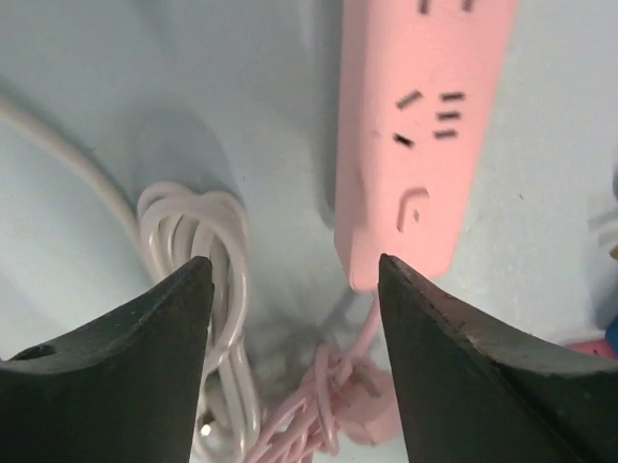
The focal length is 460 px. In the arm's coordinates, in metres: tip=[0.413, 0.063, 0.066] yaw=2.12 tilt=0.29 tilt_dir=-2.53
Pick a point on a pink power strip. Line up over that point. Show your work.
Pink power strip: at (423, 113)
Going straight down, the gripper lands at: (298, 183)
Gap right in the picture ≈ 0.038 m
Gap up in the picture ≈ 0.046 m
Picture right, in the arm's axes = (cos(yaw), sin(yaw)) = (cos(2.12), sin(2.12)) = (-0.522, 0.853)
Picture up, in the arm's axes = (-sin(yaw), cos(yaw)) = (-0.853, -0.522)
Move = gap right · picture right + gap up · picture up = 0.038 · (-0.522, 0.853) + 0.046 · (-0.853, -0.522) = (-0.059, 0.008) m
Target = tip + move = (0.413, 0.063) + (-0.059, 0.008) = (0.354, 0.071) m
Distance to move = √((-0.059)² + 0.008²) = 0.060 m
Lined up already (within 0.02 m)? 0.060 ≥ 0.02, so no
